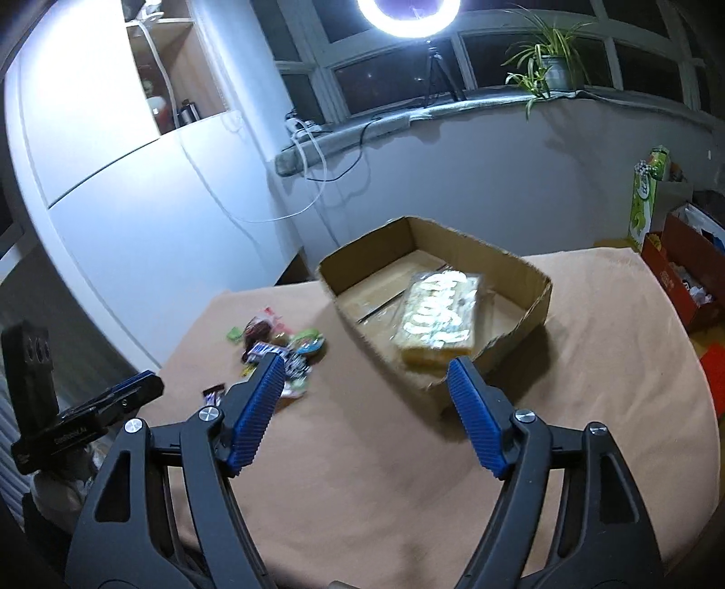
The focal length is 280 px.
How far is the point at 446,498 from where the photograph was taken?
0.163m

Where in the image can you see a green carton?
(645, 199)

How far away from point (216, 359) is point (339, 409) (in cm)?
24.6

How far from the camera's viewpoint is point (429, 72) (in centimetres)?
56.5

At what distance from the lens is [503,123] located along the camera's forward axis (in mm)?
537

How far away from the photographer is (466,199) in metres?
0.693

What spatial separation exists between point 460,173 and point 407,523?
0.723 m

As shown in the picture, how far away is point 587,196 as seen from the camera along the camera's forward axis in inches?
22.27

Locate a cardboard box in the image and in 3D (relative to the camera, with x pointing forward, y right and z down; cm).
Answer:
(520, 326), at (20.8, 13.2, 3.5)

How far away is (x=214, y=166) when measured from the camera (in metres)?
0.590

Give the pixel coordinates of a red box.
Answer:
(688, 281)

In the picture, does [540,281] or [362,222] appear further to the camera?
[362,222]

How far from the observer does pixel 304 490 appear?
7.90 inches

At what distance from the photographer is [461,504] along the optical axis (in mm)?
155

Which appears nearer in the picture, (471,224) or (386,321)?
(386,321)

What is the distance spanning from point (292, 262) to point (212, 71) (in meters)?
0.714

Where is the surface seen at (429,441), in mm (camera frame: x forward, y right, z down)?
(210, 56, 134)

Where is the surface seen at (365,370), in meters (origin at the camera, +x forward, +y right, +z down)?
(0.296, 0.002, 0.092)

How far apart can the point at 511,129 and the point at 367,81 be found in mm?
983

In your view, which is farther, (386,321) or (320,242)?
(320,242)

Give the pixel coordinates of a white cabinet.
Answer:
[113, 204]
